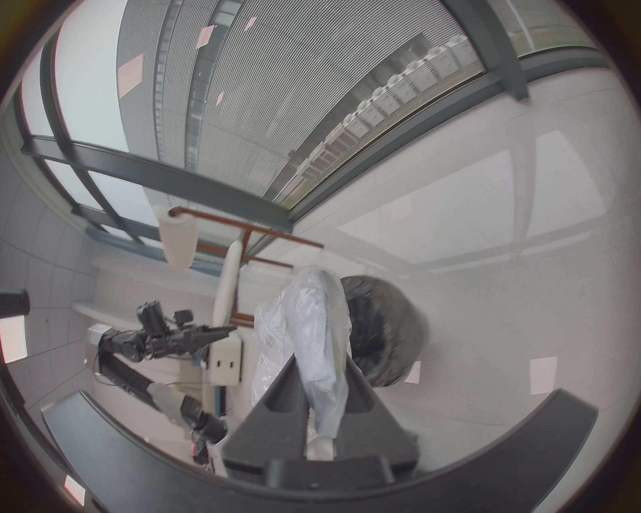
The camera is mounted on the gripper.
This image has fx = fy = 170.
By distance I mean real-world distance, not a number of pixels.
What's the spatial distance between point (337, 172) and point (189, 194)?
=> Roughly 92 cm
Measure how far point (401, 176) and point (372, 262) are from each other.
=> Roughly 34 cm
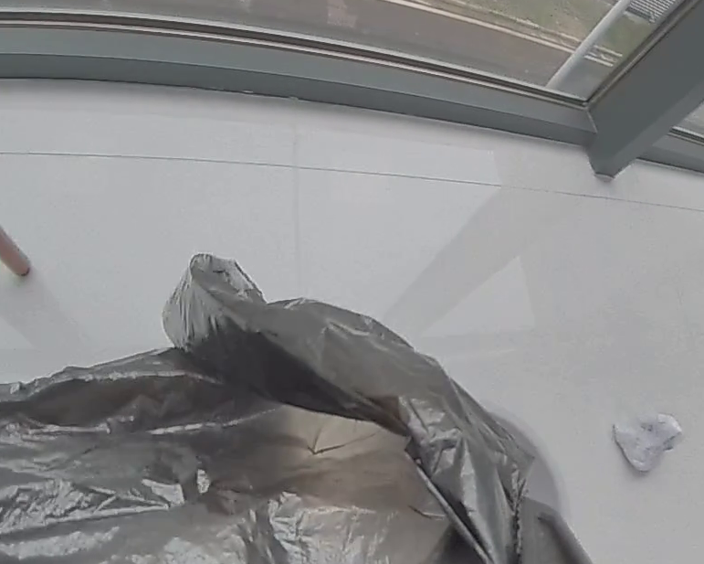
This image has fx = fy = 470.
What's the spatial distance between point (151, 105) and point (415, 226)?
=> Roughly 43 cm
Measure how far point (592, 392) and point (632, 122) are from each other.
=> Roughly 50 cm
